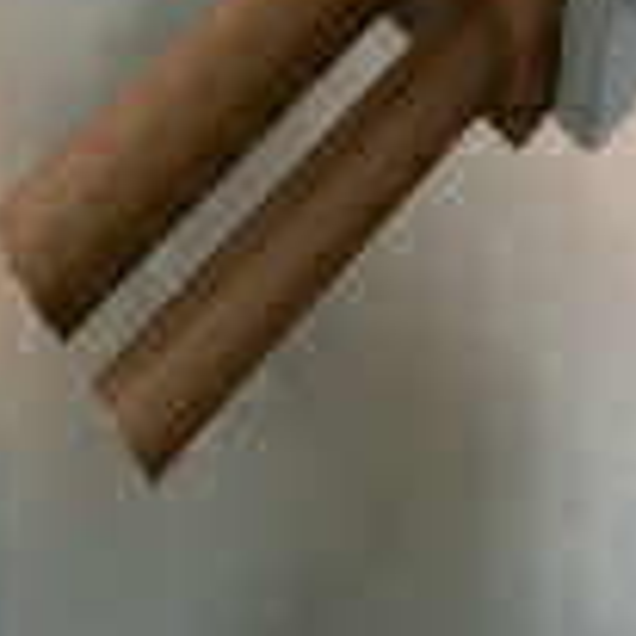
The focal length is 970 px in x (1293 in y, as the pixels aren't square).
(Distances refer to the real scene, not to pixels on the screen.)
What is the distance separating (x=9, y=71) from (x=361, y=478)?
5.24 inches

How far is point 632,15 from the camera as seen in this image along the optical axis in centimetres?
11.3

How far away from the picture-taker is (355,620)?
0.662 ft

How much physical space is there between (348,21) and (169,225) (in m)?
0.028

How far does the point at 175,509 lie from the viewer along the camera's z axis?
8.49 inches

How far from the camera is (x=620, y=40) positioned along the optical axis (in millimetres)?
114

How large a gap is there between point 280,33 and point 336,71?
5.75 inches

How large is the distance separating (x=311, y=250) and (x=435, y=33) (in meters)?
0.028

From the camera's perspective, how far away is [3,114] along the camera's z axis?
26.4 cm

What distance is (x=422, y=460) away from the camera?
0.212 meters

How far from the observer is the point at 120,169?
4.32 inches

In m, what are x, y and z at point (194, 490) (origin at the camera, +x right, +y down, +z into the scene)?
(-0.026, 0.027, 0.217)

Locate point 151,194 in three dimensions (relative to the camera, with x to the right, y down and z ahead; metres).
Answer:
(-0.018, -0.011, 0.111)

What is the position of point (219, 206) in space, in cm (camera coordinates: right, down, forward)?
(-2.4, -2.1, 24.4)

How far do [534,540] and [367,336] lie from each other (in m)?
0.051

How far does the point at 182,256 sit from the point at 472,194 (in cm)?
7.2

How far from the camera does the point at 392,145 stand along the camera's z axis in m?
0.122

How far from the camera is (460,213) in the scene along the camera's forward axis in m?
0.235
